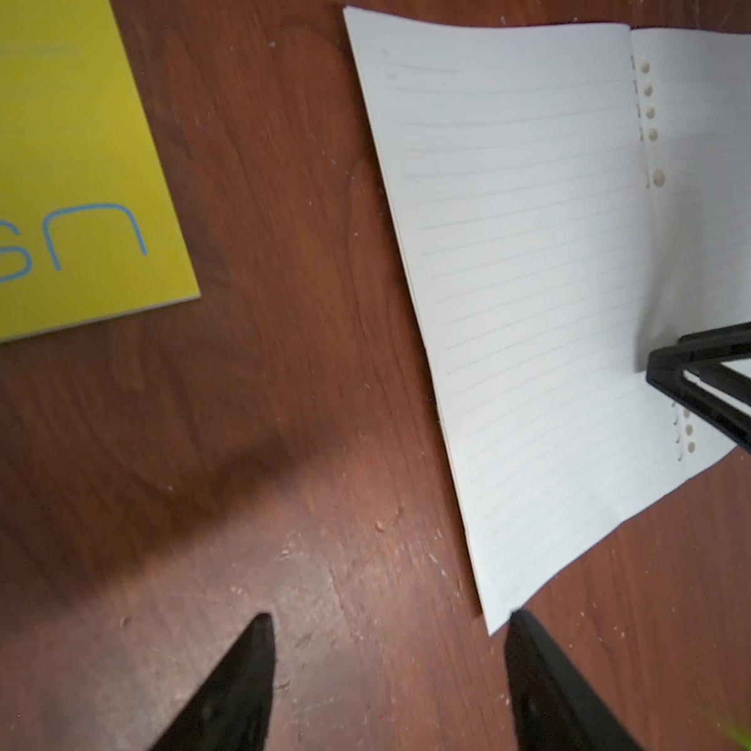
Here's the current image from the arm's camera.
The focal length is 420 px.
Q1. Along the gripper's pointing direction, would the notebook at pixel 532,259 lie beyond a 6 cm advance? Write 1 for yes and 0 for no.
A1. 1

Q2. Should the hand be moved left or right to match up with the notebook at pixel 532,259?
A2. Right

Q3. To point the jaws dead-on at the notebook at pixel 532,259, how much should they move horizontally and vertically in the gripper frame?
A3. Right 5.6 cm, up 5.1 cm

